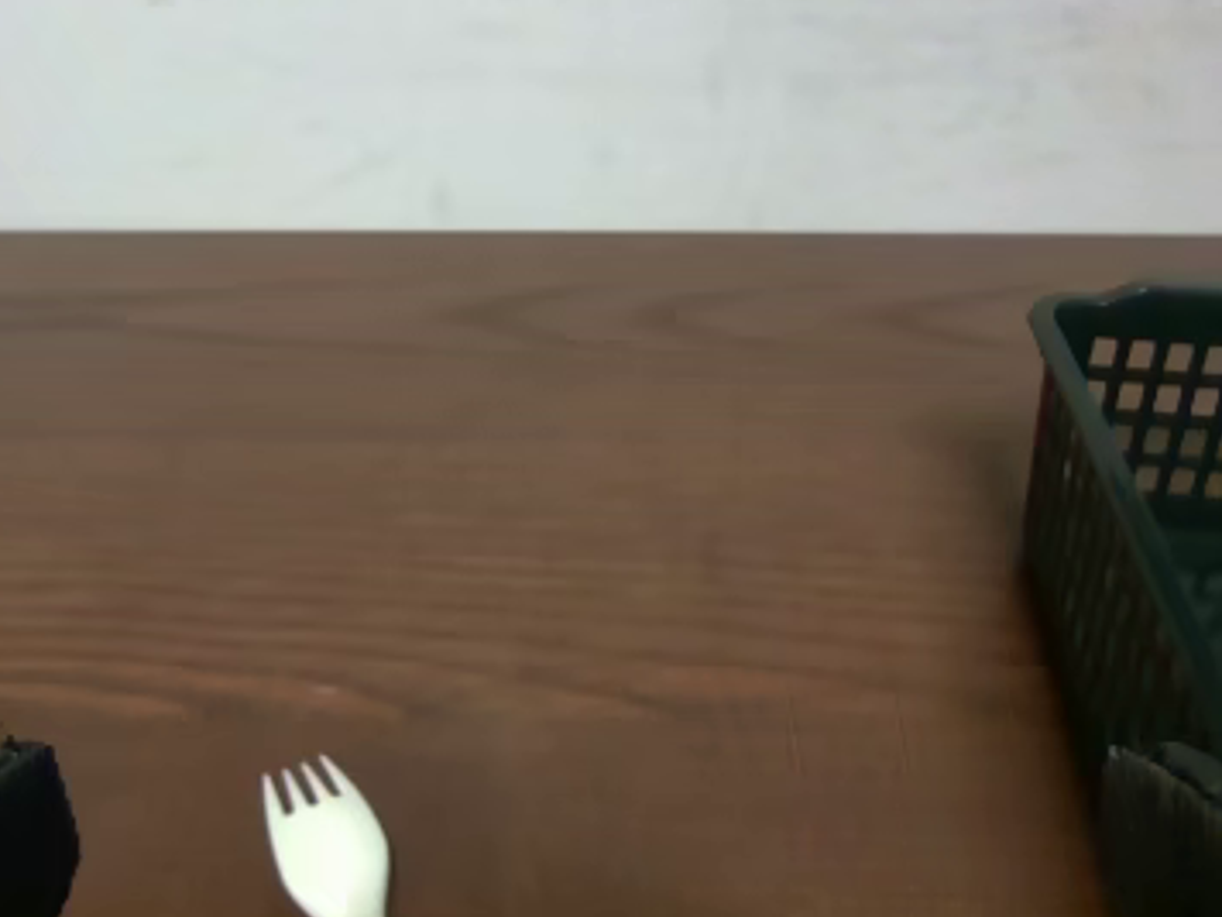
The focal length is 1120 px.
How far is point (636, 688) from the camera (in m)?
0.330
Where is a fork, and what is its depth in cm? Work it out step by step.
Location: (327, 832)
Edges: (304, 909), (386, 885)
Size in the image = √((386 − 304)² + (909 − 885)²) = 85 px
True size ≈ 2.0 cm
Depth = focal length × true size ÷ size in the image = 1120 × 2.0 ÷ 85 = 26.4 cm
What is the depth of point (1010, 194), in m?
0.611
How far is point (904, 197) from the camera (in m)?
0.610
